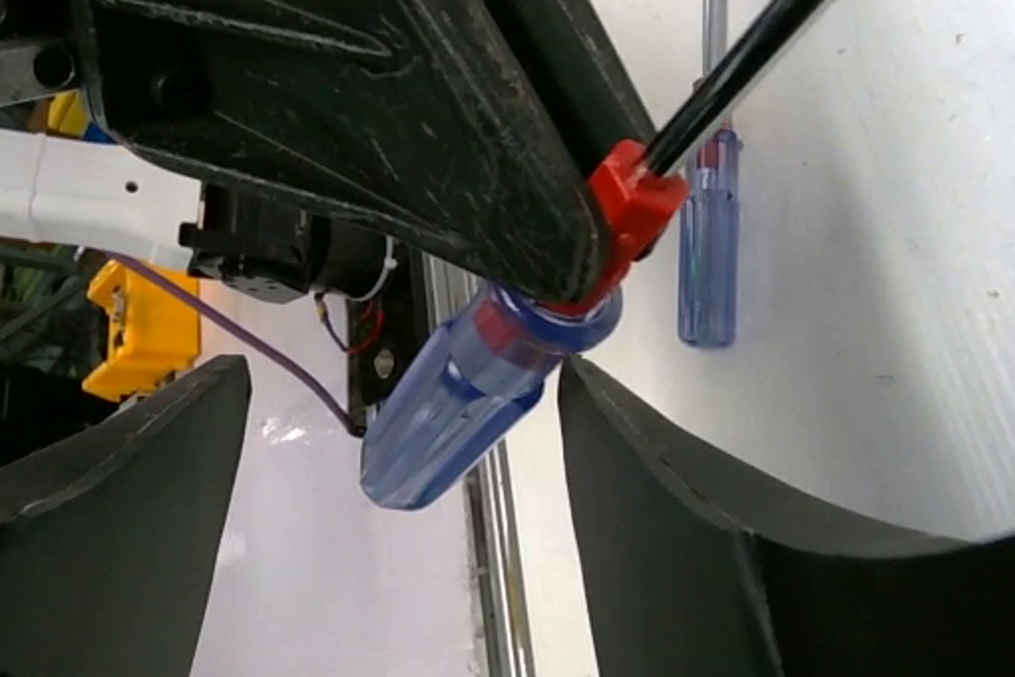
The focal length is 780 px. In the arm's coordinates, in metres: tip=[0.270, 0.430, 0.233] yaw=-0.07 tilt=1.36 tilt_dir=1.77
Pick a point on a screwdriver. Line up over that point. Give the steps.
Screwdriver: at (707, 216)
Spot straight below the gripper: (886, 459)
Offset right in the image ≈ -0.047 m
Offset up in the image ≈ 0.106 m
Image right, in the arm's axes = (cos(yaw), sin(yaw)) = (cos(-0.07), sin(-0.07)) = (0.998, -0.070)
Image up, in the arm's axes = (-sin(yaw), cos(yaw)) = (0.070, 0.998)
Move = offset right × image right + offset up × image up = -0.047 × (0.998, -0.070) + 0.106 × (0.070, 0.998) = (-0.039, 0.109) m
New position = tip + move = (0.270, 0.430) + (-0.039, 0.109) = (0.231, 0.539) m
Length of the move = √((-0.039)² + 0.109²) = 0.116 m
Lined up already (within 0.02 m)? 0.116 ≥ 0.02, so no
